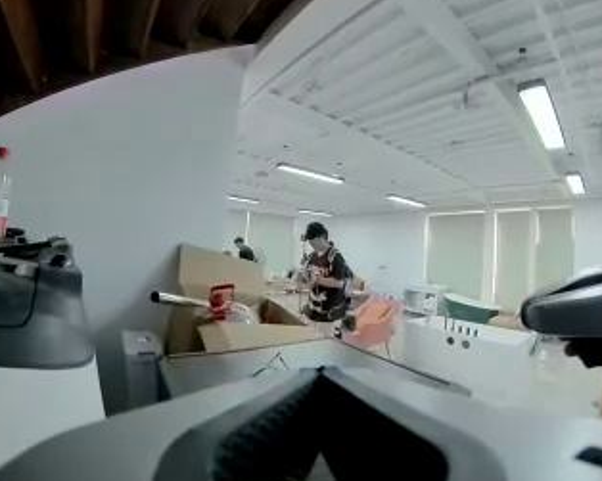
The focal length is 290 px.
### Say the depth of the spot at (106, 401). (Unit: centimeters) Roughly is fine. Leave out the unit.
136

### In three-dimensional space, how far apart are the spot at (347, 161) and the spot at (106, 401) (centimeters)? Roughly is fine. Leave out the unit.
421

### Tell me the distance between the camera and the spot at (401, 173). (Unit: centimeters) Roughly is fine. Leave out the unit.
472

### delta depth the spot at (347, 161) vs the spot at (68, 311) (centimeters)? Roughly is fine. Leave out the unit.
408

### Is the spot at (415, 177) farther from the camera than the spot at (277, 236), or is it the other way around?
spot at (277, 236)

### How far off is the spot at (401, 173) from the spot at (277, 236) (centimeters)? Roughly is fine. Leave out the unit.
321

